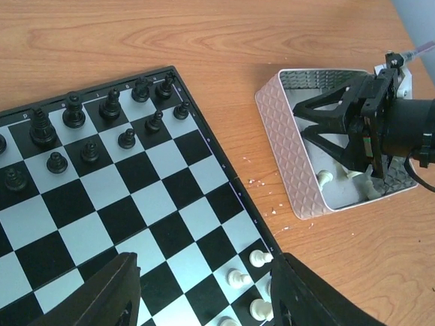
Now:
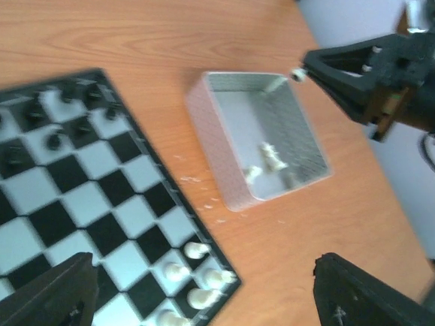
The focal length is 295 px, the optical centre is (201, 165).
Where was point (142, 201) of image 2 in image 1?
[208, 204]
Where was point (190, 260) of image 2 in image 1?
[255, 268]
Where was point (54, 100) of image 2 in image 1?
[128, 99]
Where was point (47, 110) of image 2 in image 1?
[122, 109]
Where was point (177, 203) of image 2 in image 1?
[244, 208]
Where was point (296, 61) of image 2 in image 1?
[380, 53]
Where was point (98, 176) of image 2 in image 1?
[166, 176]
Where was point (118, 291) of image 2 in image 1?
[182, 293]
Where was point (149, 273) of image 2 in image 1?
[213, 277]
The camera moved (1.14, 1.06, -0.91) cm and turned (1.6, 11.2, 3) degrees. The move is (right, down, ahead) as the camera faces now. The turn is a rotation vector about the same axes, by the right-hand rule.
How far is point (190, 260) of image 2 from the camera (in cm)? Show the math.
In image 1: (255, 268)
Lens distortion: small
Without the rotation = (255, 268) rotated by (-1.6, -11.2, -3) degrees = (202, 274)
Shift in y = 274 − 260 = 14 px
Pixels from centre = 274 − 165 = 109 px
Depth = (focal length × move down − pixels from centre × move ahead) ÷ shift = (295 × 1.06 − 109 × (-0.91)) ÷ 14 = (312.7 − (-99.19)) ÷ 14 = 411.89 ÷ 14 = 29.4 cm
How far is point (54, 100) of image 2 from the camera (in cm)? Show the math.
In image 1: (128, 99)
Lens distortion: small
Without the rotation = (128, 99) rotated by (-1.6, -11.2, -3) degrees = (60, 109)
Shift in y = 109 − 100 = 9 px, too small to triangulate
Depth by eye ≈ 27.7 cm
